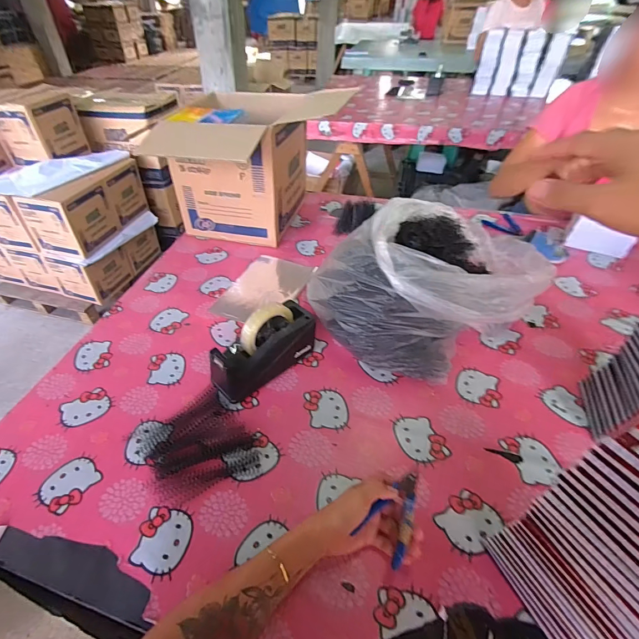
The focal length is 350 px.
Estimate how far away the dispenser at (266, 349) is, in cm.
62.8
